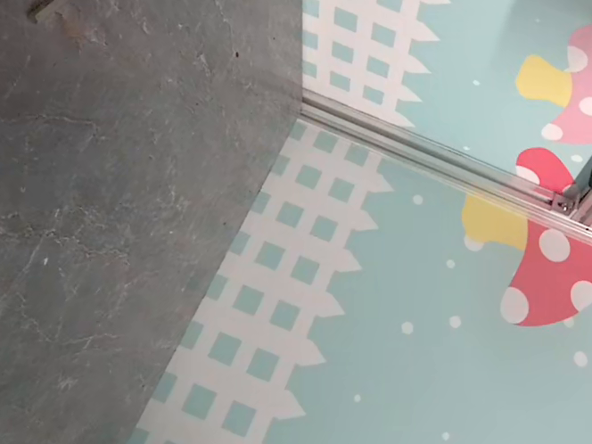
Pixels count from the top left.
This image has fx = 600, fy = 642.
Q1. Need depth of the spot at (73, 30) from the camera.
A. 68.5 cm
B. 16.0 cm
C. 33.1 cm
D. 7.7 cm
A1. C

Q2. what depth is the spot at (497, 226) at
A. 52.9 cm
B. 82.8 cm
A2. B

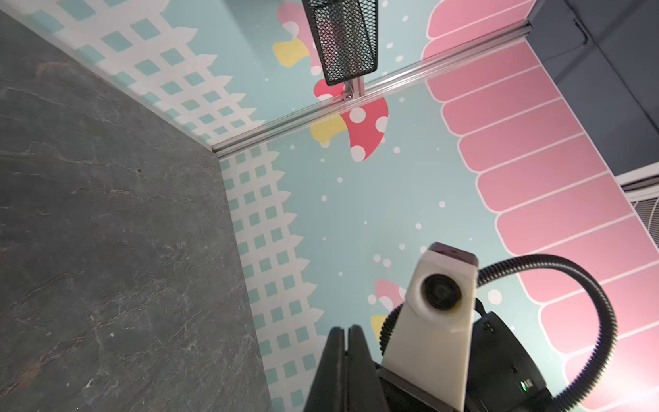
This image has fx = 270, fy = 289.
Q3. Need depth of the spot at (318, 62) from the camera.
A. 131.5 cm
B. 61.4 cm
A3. B

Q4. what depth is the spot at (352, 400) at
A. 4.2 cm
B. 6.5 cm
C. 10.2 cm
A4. B

